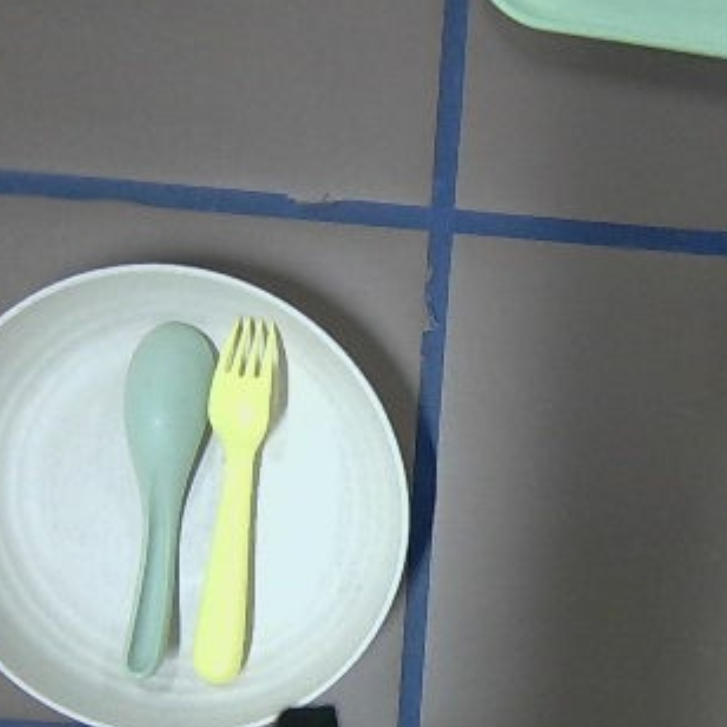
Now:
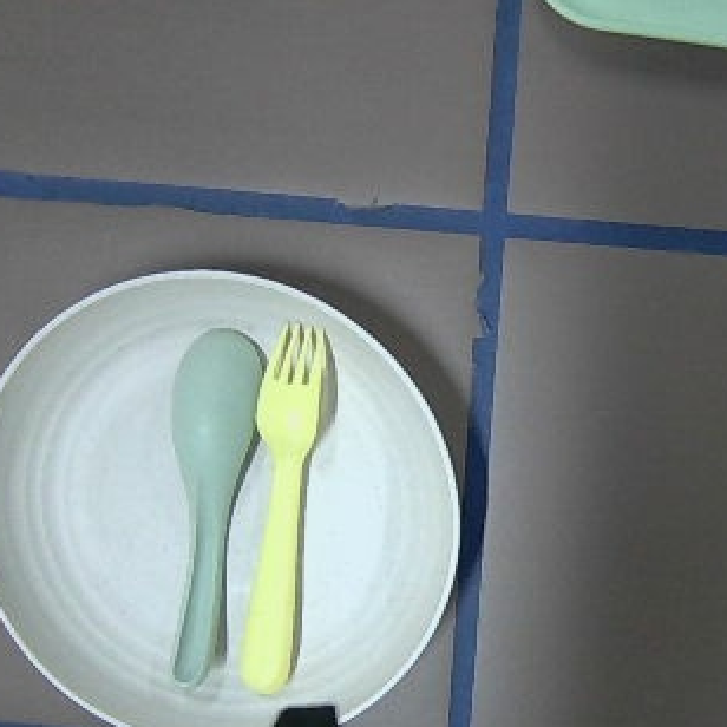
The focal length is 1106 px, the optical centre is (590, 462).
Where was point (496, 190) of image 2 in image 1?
[444, 186]
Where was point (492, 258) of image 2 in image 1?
[440, 253]
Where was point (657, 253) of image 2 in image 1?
[601, 250]
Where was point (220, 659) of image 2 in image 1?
[173, 650]
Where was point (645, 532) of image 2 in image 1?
[591, 520]
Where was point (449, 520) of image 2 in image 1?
[398, 511]
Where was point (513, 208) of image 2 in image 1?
[460, 204]
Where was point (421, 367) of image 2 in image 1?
[371, 360]
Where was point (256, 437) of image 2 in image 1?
[208, 430]
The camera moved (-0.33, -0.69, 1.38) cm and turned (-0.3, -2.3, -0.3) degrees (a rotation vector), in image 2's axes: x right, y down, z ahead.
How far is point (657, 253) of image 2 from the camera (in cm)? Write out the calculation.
In image 1: (601, 250)
Lens distortion: small
Without the rotation = (601, 250) rotated by (0.3, 2.3, 0.3) degrees = (647, 244)
Parallax in x = 647 - 657 = -10 px
Pixels from centre = 647 - 590 = 57 px
Depth = (focal length · move right - pixels from centre · move ahead) / parallax = (1106 · (-0.33) - 57 · 1.38) / (-10) = (-364.98 - 78.66) / (-10) = -443.64 / (-10) = 44.4 cm
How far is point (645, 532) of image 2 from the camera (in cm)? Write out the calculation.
In image 1: (591, 520)
Lens distortion: small
Without the rotation = (591, 520) rotated by (0.3, 2.3, 0.3) degrees = (635, 514)
Parallax in y = 514 - 532 = -18 px
Pixels from centre = 514 - 462 = 52 px
Depth = (focal length · move down - pixels from centre · move ahead) / parallax = (1106 · (-0.69) - 52 · 1.38) / (-18) = (-763.14 - 71.76) / (-18) = -834.9 / (-18) = 46.4 cm
